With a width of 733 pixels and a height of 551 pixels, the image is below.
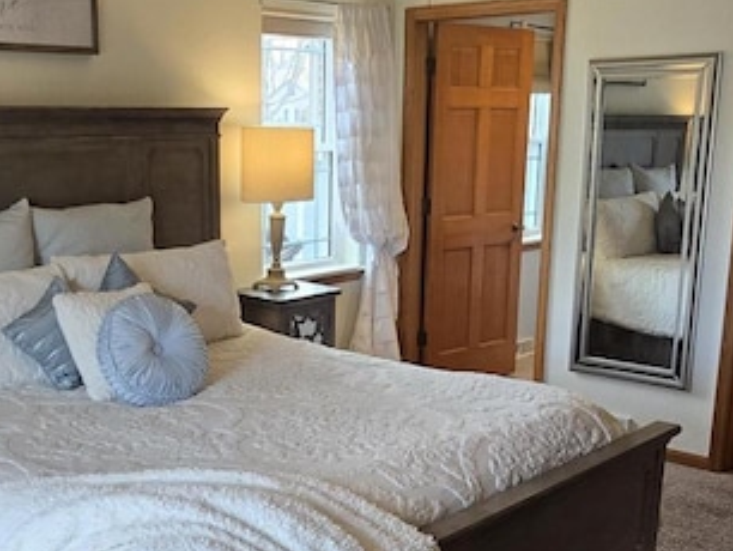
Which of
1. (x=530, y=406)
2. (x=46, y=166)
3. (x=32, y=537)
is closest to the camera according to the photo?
(x=32, y=537)

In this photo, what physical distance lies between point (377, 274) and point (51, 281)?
2.31 metres

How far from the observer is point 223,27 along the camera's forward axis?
460 cm

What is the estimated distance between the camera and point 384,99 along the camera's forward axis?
5357 millimetres

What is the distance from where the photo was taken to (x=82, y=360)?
10.1ft

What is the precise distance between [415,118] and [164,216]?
176cm

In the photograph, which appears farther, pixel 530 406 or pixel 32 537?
pixel 530 406

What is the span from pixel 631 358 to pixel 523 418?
2110 mm

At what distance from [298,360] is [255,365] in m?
0.18

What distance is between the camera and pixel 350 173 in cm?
523

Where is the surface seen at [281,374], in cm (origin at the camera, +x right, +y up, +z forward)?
(-29, -34, 338)

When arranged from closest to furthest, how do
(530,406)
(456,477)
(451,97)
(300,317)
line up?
(456,477), (530,406), (300,317), (451,97)

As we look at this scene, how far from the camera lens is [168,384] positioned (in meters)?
3.03

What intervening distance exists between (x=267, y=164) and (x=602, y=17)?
1.67 meters

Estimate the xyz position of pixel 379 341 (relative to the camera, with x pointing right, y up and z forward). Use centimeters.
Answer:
(7, -36, 540)

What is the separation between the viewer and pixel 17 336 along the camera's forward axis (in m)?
3.13

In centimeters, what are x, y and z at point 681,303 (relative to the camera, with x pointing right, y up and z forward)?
(141, -14, 468)

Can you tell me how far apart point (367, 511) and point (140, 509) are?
52cm

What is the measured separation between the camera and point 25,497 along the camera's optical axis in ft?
7.20

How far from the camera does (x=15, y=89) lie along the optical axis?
3824 millimetres

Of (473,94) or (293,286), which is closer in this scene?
(293,286)

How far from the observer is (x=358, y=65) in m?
5.22

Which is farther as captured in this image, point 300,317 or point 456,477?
point 300,317
